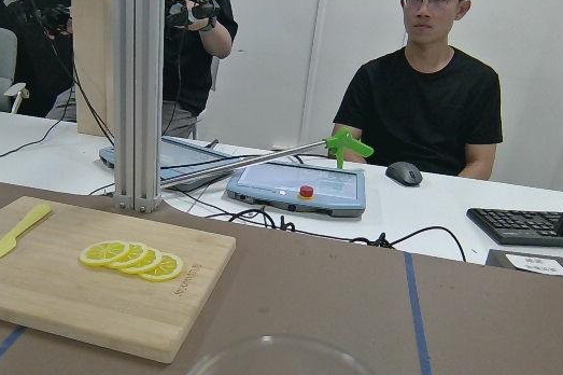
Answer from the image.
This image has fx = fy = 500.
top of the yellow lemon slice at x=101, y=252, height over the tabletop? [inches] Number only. 1.1
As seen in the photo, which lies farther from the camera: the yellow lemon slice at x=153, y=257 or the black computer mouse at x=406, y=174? black computer mouse
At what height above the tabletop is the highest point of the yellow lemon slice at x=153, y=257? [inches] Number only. 1.0
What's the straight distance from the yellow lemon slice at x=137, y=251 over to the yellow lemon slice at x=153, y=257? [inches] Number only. 0.8
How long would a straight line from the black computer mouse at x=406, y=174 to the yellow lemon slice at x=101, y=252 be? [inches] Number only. 35.2
